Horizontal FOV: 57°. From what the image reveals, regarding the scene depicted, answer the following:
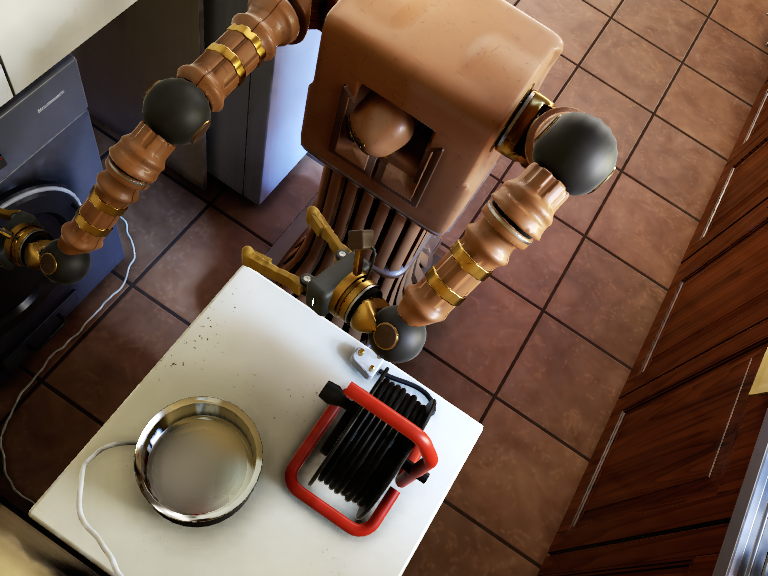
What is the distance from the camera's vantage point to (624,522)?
4.804 feet

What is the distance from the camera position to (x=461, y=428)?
108.7 cm

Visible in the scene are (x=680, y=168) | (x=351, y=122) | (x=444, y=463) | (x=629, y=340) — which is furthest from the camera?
(x=680, y=168)

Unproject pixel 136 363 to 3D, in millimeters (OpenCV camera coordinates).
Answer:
(-649, 198, 1836)

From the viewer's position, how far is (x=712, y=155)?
2610 millimetres

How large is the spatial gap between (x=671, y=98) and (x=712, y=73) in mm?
271

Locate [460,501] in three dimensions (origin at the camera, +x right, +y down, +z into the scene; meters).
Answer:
(0.204, 0.569, 1.866)

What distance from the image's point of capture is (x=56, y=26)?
109.1cm

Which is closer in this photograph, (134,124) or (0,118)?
(0,118)

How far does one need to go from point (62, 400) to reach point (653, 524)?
139.8 centimetres

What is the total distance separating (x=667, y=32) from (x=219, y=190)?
1955mm

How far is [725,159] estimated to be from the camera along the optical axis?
2.616 meters

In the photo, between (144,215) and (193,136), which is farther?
(144,215)

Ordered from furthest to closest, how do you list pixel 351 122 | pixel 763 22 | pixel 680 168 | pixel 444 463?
1. pixel 763 22
2. pixel 680 168
3. pixel 351 122
4. pixel 444 463

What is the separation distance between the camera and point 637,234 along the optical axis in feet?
7.795

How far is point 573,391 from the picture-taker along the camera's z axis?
207.5 centimetres

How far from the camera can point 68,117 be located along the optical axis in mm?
1319

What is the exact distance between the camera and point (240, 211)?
208.9cm

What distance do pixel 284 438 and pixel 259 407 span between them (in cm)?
5.9

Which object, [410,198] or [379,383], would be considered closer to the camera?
[379,383]

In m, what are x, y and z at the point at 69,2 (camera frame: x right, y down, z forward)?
(-0.487, -0.442, 1.085)

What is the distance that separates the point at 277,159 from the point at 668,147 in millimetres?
1485

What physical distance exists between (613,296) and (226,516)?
1657 millimetres
